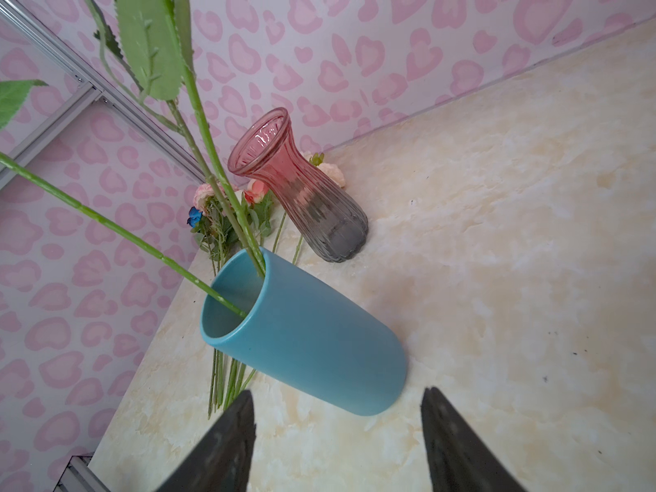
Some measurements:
How much distance separates the camera from the spot at pixel (375, 173) in cm? Answer in a sentence. Answer: Measured from the camera, the spot at pixel (375, 173) is 53 centimetres away.
Find how much deeper the spot at pixel (108, 324) is than the spot at pixel (420, 322) in this image. [cm] Answer in a sentence. Answer: The range offset of the spot at pixel (108, 324) beyond the spot at pixel (420, 322) is 37 centimetres.
Please verify whether the lens is less than 30 centimetres from the spot at pixel (181, 337). Reply YES or NO. Answer: NO
